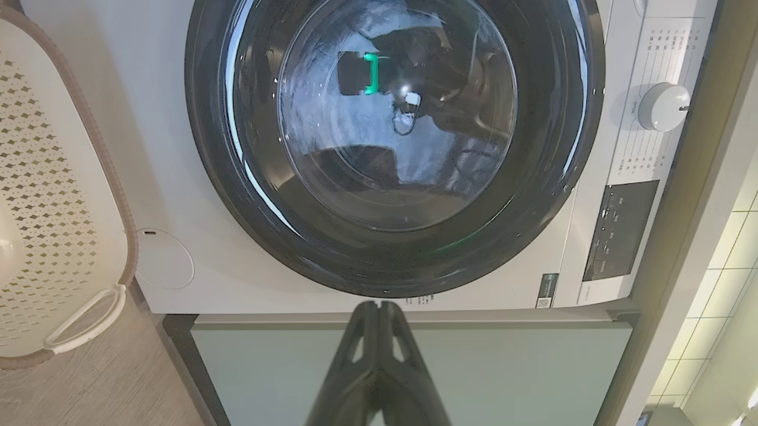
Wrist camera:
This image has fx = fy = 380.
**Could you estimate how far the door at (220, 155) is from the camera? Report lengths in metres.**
about 0.472 m

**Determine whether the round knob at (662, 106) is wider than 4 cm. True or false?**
true

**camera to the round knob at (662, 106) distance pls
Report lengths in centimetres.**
about 44.3 cm

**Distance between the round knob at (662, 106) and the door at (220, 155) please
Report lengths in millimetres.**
about 542 mm

